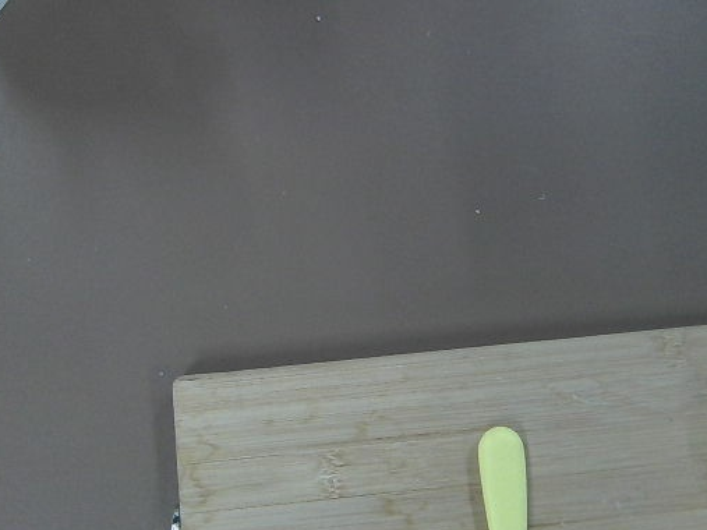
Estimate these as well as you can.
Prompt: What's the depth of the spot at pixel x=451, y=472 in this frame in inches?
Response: around 12.0 in

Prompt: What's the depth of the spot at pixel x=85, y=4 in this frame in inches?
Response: around 13.4 in

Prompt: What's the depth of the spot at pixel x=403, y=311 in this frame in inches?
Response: around 13.1 in

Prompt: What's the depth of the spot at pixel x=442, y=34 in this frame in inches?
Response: around 13.9 in

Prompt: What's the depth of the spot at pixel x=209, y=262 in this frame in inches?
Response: around 12.9 in

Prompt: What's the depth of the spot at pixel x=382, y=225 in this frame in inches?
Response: around 13.3 in

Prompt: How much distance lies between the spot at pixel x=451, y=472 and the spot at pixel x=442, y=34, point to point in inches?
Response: around 8.9 in

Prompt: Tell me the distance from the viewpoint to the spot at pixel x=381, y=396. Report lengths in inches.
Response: around 12.1 in

